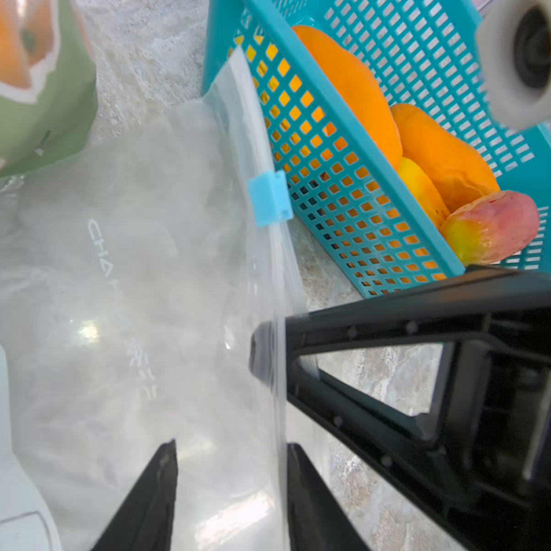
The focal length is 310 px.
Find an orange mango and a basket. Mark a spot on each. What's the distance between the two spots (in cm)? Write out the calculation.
Orange mango: pixel (346, 71), depth ≈ 25.6 cm
Basket: pixel (411, 39), depth ≈ 31.9 cm
Gap in the image plane ≈ 11.6 cm
Depth gap = 31.9 − 25.6 = 6.3 cm
Total distance = √(gap in the image plane² + depth gap²) = √(11.6² + 6.3²) = 13.2 cm
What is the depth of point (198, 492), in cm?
19.0
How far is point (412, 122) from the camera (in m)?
0.32
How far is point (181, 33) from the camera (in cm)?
26.1
